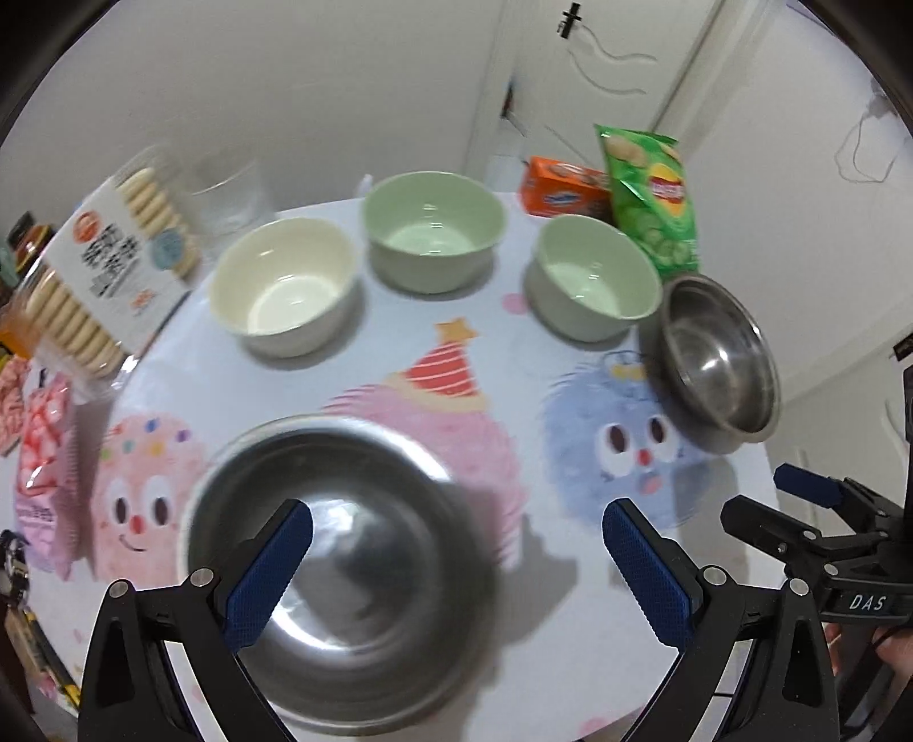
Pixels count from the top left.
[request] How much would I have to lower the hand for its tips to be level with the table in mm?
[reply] 104 mm
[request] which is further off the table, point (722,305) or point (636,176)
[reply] point (636,176)
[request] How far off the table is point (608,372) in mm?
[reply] 0 mm
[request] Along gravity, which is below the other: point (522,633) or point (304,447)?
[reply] point (522,633)
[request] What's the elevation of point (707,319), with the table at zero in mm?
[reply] 22 mm
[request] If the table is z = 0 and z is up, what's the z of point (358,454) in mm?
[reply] 42 mm
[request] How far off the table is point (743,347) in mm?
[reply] 30 mm
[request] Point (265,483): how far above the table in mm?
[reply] 31 mm
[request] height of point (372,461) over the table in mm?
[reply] 40 mm
